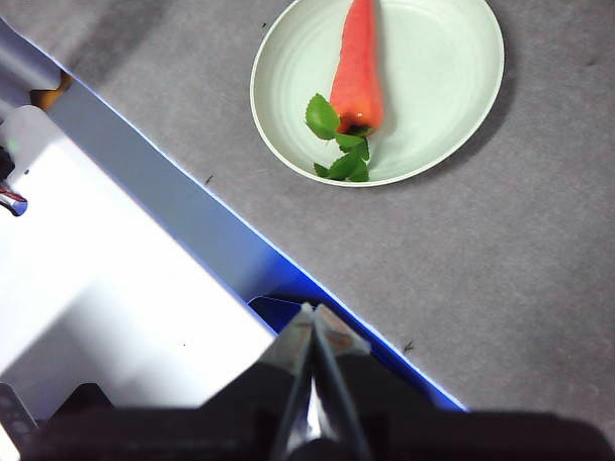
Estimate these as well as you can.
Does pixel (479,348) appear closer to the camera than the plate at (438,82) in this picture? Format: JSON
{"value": true}
